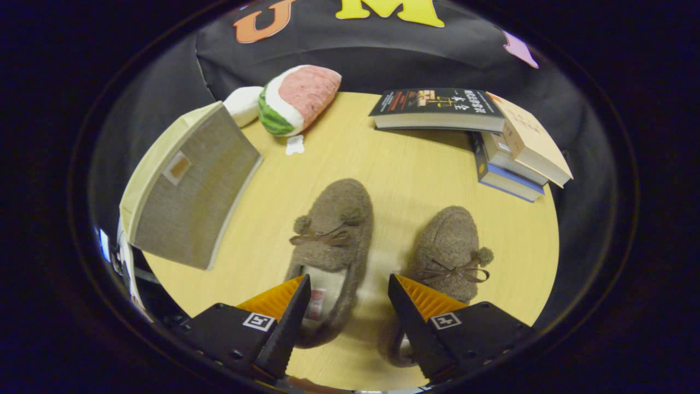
When you look at this photo, can you tell me which of the two, the small white tag @ (295, 145) or the watermelon-slice plush @ (298, 98), is positioned farther away from the camera that took it?
Answer:
the small white tag
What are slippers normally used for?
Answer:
They are worn to keep feet warm and comfortable indoors.
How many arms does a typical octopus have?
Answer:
Eight arms
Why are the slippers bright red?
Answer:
They aren't bright red; the slippers are brown.
What's the as-the-crow-flies distance from the round wooden table @ (394, 180) to the surface at (204, 210)? No need to be exact.
Answer:
30 centimetres
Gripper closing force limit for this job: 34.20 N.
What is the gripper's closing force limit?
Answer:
The closing force limit is 34.20 N.
Answer this for the image: the surface at (450, 290) closer to the camera than the round wooden table @ (394, 180)? (Y/N)
Answer:
Y
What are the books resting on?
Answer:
The books are on the light wooden table.
